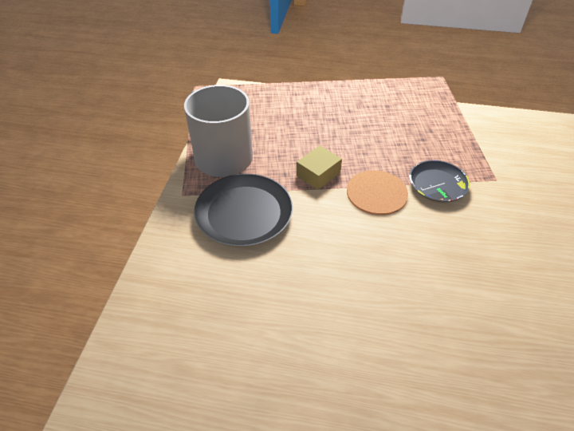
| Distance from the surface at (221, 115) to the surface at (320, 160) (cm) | 16.9 |
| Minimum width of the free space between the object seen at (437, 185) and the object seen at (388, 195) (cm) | 0.8 |
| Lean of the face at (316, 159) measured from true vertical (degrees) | 90 |
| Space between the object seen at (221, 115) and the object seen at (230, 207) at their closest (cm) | 1.3 |
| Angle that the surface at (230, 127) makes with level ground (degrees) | 90 |
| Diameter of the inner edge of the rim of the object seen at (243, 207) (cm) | 13.0 |
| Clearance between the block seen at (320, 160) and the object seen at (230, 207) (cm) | 3.8 |
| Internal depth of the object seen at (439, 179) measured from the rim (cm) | 1.0 |
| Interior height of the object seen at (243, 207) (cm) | 1.0 |
